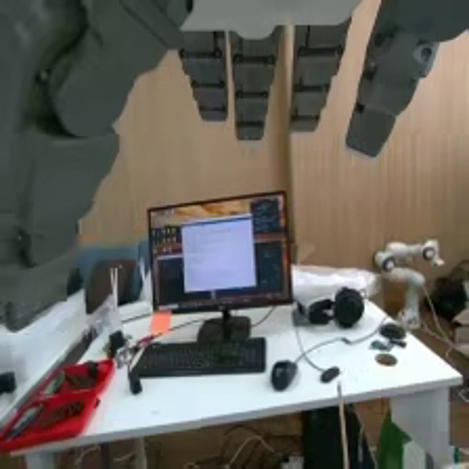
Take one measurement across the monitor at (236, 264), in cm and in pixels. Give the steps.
Physical size ≈ 51.6 cm
Edges: (151, 271), (289, 261)
Size in pixels = √((289 − 151)² + (271 − 261)²) = 138 px
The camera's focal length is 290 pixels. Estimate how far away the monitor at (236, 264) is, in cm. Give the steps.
Depth = focal length × physical size / size in pixels = 290 × 51.6 / 138 = 108.4 cm
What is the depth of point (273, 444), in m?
1.626
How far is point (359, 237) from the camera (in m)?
2.555
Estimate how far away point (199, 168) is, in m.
2.560
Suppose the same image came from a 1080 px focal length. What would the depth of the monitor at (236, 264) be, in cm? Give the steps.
Depth = focal length × physical size / size in pixels = 1080 × 51.6 / 138 = 403.8 cm
